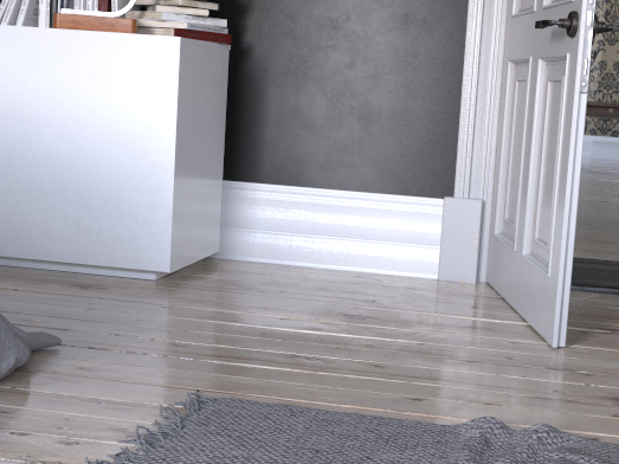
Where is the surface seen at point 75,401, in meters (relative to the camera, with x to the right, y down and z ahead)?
(-0.53, 0.39, 2.47)

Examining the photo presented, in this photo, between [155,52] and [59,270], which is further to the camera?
[59,270]

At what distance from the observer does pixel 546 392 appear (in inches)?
107

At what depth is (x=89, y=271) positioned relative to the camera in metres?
3.97

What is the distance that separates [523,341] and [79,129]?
1.75 meters

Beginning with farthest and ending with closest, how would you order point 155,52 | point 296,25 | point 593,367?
point 296,25
point 155,52
point 593,367

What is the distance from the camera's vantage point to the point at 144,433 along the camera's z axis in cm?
228

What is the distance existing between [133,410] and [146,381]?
0.74 ft

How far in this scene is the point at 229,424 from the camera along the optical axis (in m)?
2.34

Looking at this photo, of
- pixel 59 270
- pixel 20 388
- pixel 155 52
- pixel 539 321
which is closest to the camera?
pixel 20 388

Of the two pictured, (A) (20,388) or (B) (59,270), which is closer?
(A) (20,388)

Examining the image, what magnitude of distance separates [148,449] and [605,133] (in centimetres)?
1139

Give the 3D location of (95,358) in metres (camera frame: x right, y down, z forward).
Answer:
(-0.56, 0.33, 2.85)

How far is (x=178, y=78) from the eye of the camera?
12.3 ft

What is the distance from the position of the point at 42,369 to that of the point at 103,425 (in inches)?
18.2

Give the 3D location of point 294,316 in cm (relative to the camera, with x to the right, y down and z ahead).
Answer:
(-5, 27, 344)

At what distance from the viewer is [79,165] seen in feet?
12.7

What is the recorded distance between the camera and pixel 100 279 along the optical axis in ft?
12.7

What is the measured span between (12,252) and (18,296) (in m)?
0.47

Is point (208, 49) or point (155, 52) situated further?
point (208, 49)

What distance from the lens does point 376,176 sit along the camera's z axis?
14.0 feet

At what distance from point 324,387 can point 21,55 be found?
6.25 feet

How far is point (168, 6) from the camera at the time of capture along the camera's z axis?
3.99 metres
